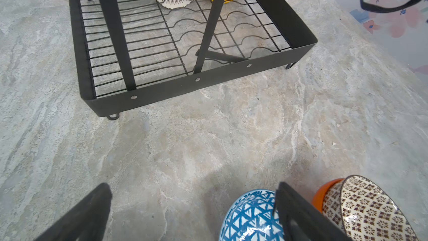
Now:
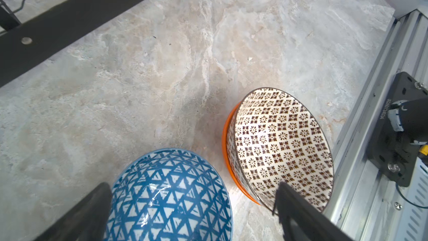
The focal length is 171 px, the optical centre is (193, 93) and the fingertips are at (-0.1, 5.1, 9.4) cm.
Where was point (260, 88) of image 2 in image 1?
[359, 176]
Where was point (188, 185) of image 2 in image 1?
[273, 233]
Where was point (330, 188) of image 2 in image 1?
out of view
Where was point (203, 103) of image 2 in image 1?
[289, 166]
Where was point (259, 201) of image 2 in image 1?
out of view
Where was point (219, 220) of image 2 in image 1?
out of view
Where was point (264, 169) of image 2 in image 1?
out of view
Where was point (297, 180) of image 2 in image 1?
out of view
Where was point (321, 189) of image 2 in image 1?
out of view
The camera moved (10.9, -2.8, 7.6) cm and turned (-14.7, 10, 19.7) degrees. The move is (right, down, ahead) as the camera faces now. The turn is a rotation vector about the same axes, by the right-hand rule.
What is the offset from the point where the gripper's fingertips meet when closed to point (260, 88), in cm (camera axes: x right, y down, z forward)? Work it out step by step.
Match in image 1: (359, 176)
Lens distortion: small
Corrected for the turn = (359, 176) rotated by (14.7, -10, -19.7) degrees = (312, 76)
Parallax in x = 312 − 260 = 52 px
Pixels from centre = 312 − 193 = 119 px
Depth = (focal length × move right − pixels from centre × move ahead) ÷ parallax = (171 × 10.9 − 119 × 7.6) ÷ 52 = (1863.9 − 904.4) ÷ 52 = 959.5 ÷ 52 = 18.5 cm
Right of the camera = (x − centre x) × depth ÷ focal length = (260 − 193) × 18.5 ÷ 171 = 7.2 cm
Down from the camera = (y − centre y) × depth ÷ focal length = (88 − 93) × 18.5 ÷ 171 = -0.5 cm
Offset = (right, down, depth) − fingertips = (7.2, -0.5, 18.5) − (-0.1, 5.1, 9.4) = (7.3, -5.6, 9.1) cm
Between the fingers? no
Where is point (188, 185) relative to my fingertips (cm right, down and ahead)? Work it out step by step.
Match in image 1: (273, 233)
Lens distortion: small
Corrected for the turn = (273, 233) rotated by (14.7, -10, -19.7) degrees = (259, 143)
Parallax in x = 259 − 188 = 71 px
Pixels from centre = 259 − 193 = 66 px
Depth = (focal length × move right − pixels from centre × move ahead) ÷ parallax = (171 × 10.9 − 66 × 7.6) ÷ 71 = (1863.9 − 501.6) ÷ 71 = 1362.3 ÷ 71 = 19.2 cm
Right of the camera ≈ -0.5 cm
Down from the camera ≈ 9.6 cm
Offset = (right, down, depth) − fingertips = (-0.5, 9.6, 19.2) − (-0.1, 5.1, 9.4) = (-0.4, 4.5, 9.8) cm
Between the fingers? no
